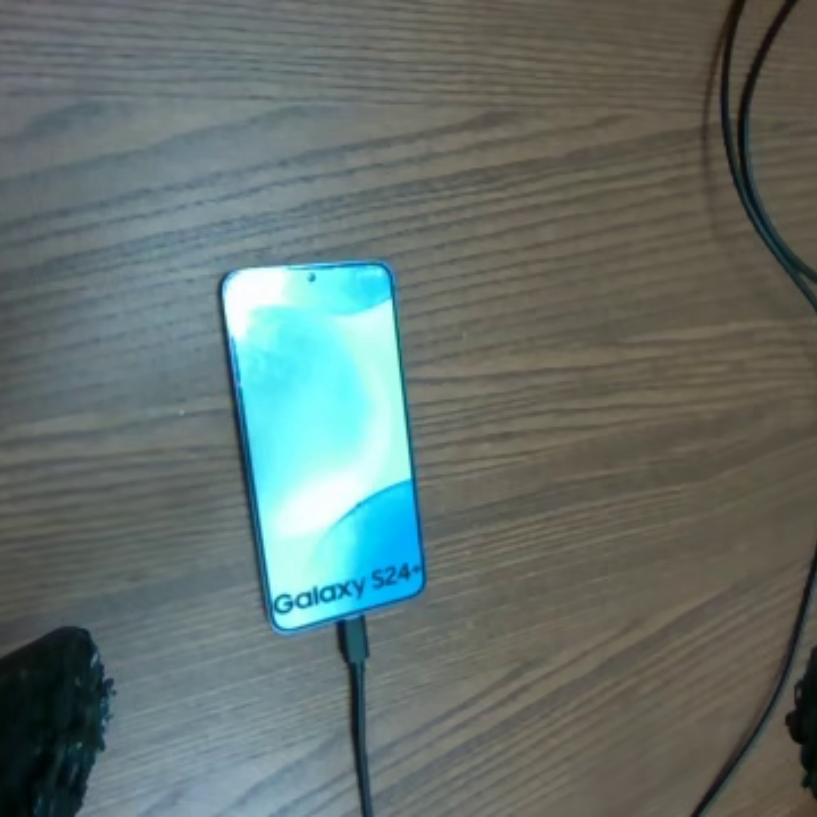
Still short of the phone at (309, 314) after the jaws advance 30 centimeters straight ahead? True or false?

false

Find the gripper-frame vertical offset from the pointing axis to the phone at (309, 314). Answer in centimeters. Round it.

Shift 3 centimeters down.

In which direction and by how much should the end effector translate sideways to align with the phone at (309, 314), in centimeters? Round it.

Close to 7 centimeters to the left.

